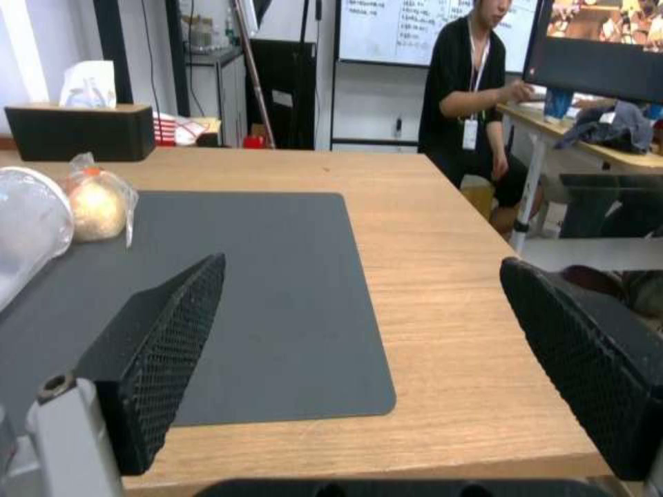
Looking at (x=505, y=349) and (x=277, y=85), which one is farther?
(x=277, y=85)

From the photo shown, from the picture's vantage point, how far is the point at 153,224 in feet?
1.619

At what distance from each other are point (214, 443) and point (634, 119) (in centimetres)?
123.0

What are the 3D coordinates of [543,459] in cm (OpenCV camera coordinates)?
(15.7, 11.9, 25.0)

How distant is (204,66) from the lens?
5.412ft

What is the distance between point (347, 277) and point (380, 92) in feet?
8.639

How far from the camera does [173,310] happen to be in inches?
3.19

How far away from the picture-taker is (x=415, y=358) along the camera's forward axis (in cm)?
32.2

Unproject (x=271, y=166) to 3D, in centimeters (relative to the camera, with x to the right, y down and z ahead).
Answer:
(-13.8, -13.8, 73.6)

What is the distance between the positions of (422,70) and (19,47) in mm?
2655

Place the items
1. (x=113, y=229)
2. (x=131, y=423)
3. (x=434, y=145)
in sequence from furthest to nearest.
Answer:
(x=434, y=145) > (x=113, y=229) > (x=131, y=423)

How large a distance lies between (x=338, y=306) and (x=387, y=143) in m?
2.600

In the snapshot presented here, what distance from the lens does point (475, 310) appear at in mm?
382

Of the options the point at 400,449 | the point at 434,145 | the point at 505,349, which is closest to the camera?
the point at 400,449

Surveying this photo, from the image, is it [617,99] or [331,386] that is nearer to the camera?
[331,386]

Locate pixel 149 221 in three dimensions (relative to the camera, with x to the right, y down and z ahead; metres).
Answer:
(-0.278, -0.031, 0.498)

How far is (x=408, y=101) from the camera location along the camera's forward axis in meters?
2.871

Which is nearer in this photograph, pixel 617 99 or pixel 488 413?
pixel 488 413

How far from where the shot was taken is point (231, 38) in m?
2.276

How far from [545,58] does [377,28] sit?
1.474 meters

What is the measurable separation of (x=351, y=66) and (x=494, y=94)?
1471mm

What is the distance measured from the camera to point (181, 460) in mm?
236

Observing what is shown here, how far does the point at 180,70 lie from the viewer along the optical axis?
129.4cm
